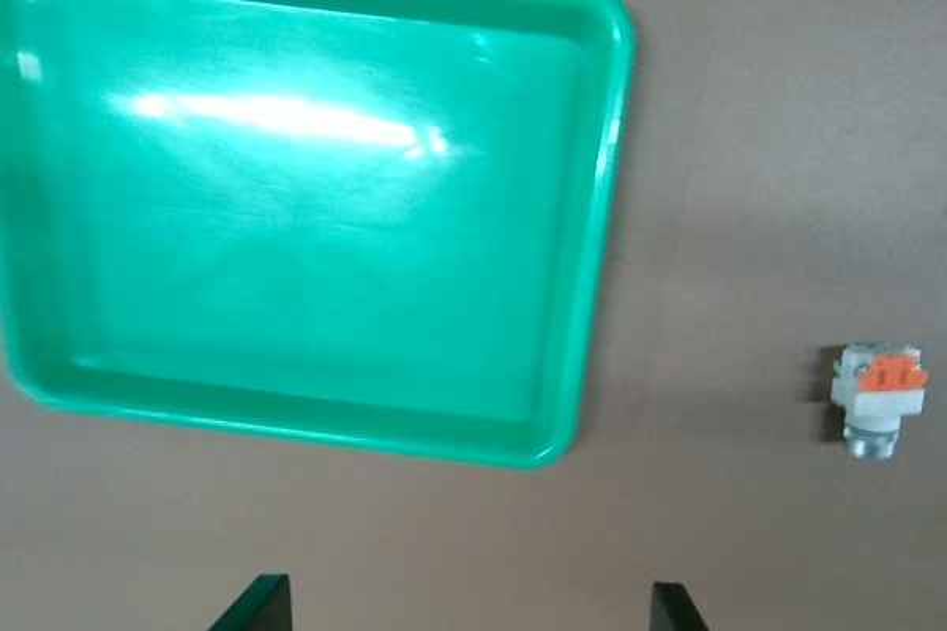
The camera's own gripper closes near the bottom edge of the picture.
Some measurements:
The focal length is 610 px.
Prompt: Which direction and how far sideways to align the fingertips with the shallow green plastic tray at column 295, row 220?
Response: Left 11.1 centimeters.

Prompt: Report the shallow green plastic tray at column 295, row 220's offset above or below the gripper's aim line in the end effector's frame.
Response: Up 13.9 centimeters.

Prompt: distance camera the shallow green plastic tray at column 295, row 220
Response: 34.4 centimeters.

